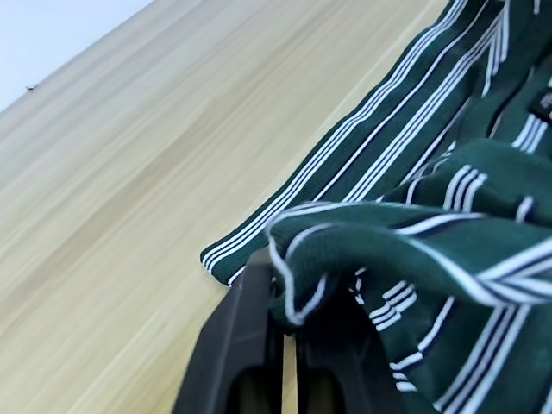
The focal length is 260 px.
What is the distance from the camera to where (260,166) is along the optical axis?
0.669 feet

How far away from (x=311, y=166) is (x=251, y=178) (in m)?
0.047

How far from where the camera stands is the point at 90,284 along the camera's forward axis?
18.8cm

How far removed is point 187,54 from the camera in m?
0.380

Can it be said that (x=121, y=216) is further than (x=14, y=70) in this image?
No

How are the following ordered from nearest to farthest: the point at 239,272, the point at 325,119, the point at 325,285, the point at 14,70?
the point at 325,285, the point at 239,272, the point at 325,119, the point at 14,70

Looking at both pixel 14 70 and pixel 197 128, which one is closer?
pixel 197 128

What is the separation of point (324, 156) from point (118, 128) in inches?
10.51

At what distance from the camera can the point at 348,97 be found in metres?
0.219

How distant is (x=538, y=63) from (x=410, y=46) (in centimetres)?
9.3

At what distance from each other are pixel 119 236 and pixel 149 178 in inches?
2.40

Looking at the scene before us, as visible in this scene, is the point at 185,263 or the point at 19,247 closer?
the point at 185,263

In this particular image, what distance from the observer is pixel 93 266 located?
0.197 metres

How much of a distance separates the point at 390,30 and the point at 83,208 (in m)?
0.341

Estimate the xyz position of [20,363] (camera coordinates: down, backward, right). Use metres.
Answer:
(0.092, -0.167, -0.171)

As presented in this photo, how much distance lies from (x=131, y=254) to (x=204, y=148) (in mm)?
110

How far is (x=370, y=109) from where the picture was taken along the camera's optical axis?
0.200m

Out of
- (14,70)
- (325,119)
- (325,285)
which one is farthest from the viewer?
(14,70)

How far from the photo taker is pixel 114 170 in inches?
10.43

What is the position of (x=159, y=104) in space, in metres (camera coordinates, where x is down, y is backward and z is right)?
(-0.144, -0.318, -0.147)

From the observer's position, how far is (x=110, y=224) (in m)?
0.220

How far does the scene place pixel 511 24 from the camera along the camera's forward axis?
7.22 inches

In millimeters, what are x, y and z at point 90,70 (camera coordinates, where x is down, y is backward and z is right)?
(-284, -483, -351)
